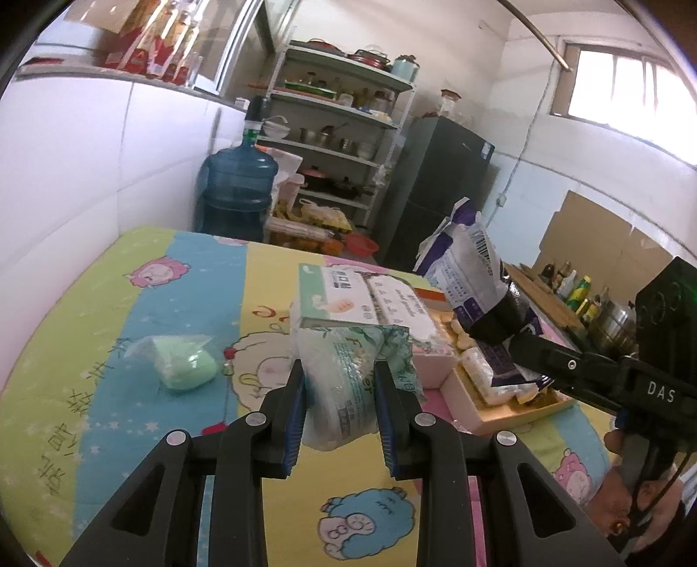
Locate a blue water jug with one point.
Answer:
(238, 192)

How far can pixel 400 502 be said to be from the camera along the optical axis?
15.7cm

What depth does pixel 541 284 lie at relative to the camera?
46.84 inches

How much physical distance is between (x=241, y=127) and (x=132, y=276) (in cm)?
131.4

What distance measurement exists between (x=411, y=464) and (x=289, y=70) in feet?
7.862

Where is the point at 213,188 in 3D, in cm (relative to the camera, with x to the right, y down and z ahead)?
(-46.4, -39.4, 82.3)

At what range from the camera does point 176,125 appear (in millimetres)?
441

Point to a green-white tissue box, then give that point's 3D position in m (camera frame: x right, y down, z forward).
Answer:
[335, 301], at (-0.007, 0.002, 0.231)

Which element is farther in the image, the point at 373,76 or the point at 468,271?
the point at 373,76

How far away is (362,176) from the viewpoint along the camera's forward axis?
214.6cm

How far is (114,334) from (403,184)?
6.891 feet

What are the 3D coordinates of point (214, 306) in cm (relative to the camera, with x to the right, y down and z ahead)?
(-14.3, 0.8, 27.4)

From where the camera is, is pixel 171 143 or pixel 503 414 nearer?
pixel 503 414

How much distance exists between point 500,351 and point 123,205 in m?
0.552

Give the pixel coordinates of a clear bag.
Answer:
(182, 361)

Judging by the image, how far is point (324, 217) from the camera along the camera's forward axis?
1.434m

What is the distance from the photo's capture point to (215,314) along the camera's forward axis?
264mm

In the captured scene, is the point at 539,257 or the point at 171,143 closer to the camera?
the point at 171,143

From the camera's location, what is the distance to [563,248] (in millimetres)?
1249

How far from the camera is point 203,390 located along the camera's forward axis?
7.44 inches
